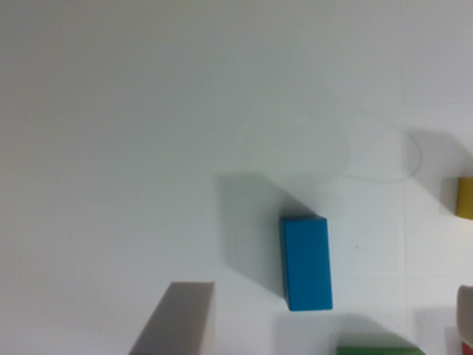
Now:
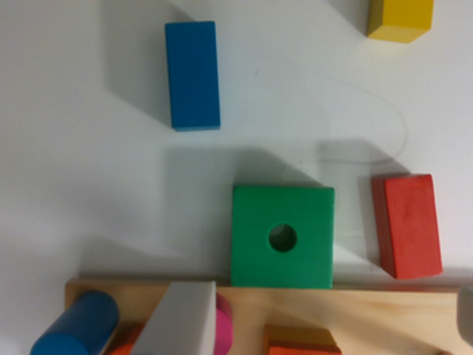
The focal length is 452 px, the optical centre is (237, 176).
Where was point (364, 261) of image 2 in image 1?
out of view
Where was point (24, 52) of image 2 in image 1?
[154, 233]
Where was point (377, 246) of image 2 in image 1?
out of view
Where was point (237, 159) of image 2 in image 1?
[340, 324]
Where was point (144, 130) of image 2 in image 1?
[257, 299]
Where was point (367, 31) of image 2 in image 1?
[456, 210]
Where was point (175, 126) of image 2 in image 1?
[292, 309]
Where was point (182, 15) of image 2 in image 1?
[290, 199]
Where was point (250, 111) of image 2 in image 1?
[352, 282]
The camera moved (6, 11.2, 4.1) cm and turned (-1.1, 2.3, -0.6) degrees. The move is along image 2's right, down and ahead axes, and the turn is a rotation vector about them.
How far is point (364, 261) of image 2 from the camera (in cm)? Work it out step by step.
In image 1: out of view, so can't triangulate
Estimated depth ~ 29.7 cm
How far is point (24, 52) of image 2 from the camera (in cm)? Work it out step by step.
In image 1: (154, 233)
Lens distortion: small
With the camera's turn undone = (154, 233) rotated by (1.1, -2.3, 0.6) degrees = (135, 224)
Parallax in y = 224 - 52 = 172 px
Pixels from centre = 224 - 176 = 48 px
Depth = (focal length * move down - pixels from centre * move ahead) / parallax = (452 * 11.2 - 48 * 4.1) / 172 = (5062.4 - 196.8) / 172 = 4865.6 / 172 = 28.3 cm
